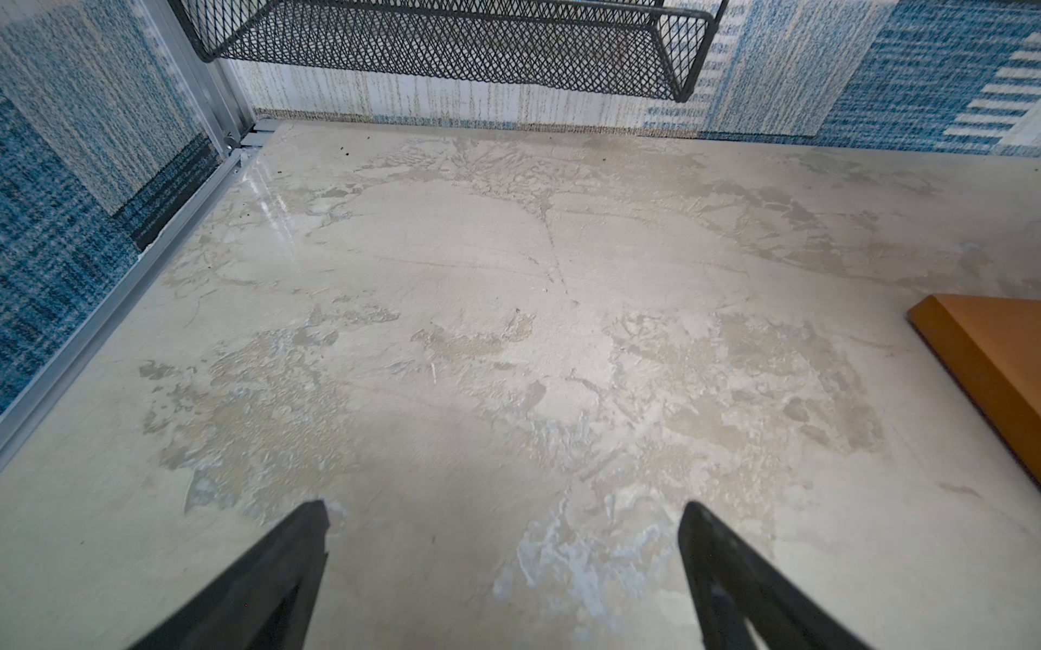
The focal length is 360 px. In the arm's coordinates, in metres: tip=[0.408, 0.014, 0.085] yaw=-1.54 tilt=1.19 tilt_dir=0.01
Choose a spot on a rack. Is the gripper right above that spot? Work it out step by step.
Rack: pixel (594, 46)
Spot straight below the gripper: (490, 573)
Error right in the picture ~ 0.084 m
Error up in the picture ~ 0.333 m
Picture right, in the arm's axes = (cos(yaw), sin(yaw)) = (cos(-1.54), sin(-1.54)) = (0.031, -1.000)
Picture up, in the arm's axes = (-sin(yaw), cos(yaw)) = (1.000, 0.031)
Move = error right * picture right + error up * picture up = 0.084 * (0.031, -1.000) + 0.333 * (1.000, 0.031) = (0.336, -0.074) m
Goal = tip + move = (0.408, 0.014) + (0.336, -0.074) = (0.744, -0.060) m
Distance to move = sqrt(0.336**2 + (-0.074)**2) = 0.344 m
Lined up (within 0.02 m)? 0.344 >= 0.02, so no
